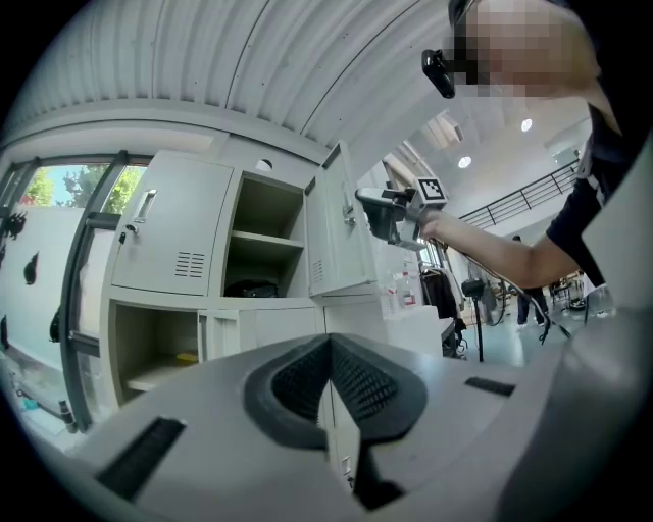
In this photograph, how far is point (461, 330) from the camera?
1885mm

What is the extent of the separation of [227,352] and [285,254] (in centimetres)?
46.9

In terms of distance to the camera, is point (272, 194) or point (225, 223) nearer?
point (225, 223)

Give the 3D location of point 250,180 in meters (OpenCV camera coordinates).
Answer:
(-0.275, -0.286, 0.482)

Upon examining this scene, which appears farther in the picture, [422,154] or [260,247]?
[422,154]

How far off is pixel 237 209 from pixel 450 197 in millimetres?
6688

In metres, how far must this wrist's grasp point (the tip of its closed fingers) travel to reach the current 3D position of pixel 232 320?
0.156

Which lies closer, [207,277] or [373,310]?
[207,277]

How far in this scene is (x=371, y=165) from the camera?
1.364 metres

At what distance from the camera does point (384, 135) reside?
3.422ft

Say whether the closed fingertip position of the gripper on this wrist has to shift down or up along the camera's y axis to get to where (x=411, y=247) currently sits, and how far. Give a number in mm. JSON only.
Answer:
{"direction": "up", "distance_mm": 81}

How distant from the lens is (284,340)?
0.372 meters

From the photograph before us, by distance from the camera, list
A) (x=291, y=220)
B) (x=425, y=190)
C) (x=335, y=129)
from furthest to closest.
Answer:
1. (x=335, y=129)
2. (x=291, y=220)
3. (x=425, y=190)

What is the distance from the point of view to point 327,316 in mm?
466

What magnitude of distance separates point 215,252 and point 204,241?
4.3 cm

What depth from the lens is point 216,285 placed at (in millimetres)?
324

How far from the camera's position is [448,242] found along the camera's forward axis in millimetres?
278

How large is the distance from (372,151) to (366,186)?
629 mm

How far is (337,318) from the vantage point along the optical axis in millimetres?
483

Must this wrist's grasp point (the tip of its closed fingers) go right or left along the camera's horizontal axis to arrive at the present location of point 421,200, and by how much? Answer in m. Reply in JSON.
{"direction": "right", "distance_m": 0.178}

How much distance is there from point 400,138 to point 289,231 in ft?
4.205

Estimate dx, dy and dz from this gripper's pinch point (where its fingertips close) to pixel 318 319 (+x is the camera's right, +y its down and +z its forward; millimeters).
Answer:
(-34, 126, 337)

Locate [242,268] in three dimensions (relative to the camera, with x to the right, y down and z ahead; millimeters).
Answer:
(-413, 39, 693)

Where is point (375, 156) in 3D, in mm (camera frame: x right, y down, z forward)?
(459, -986, 1257)

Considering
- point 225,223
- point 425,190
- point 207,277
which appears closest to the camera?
point 425,190

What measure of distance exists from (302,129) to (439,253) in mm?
4294

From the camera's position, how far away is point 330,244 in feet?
1.352
